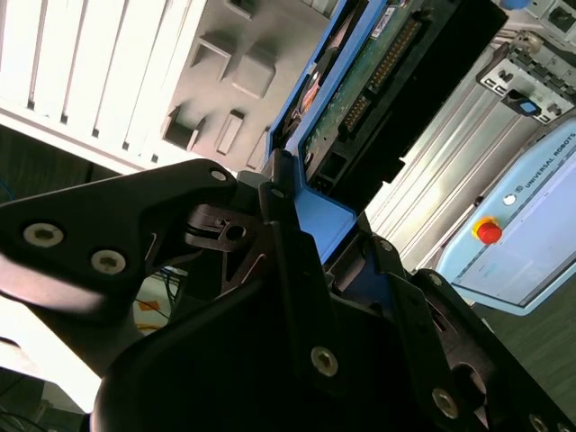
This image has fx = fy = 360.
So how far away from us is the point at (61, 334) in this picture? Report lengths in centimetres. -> 6.5 cm.
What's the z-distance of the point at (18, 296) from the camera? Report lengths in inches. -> 2.6 in.
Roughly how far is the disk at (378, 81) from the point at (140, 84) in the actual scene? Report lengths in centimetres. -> 39.2 cm.
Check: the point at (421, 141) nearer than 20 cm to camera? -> No.
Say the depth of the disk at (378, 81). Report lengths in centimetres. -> 11.8 cm.
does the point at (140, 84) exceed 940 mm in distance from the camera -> No.
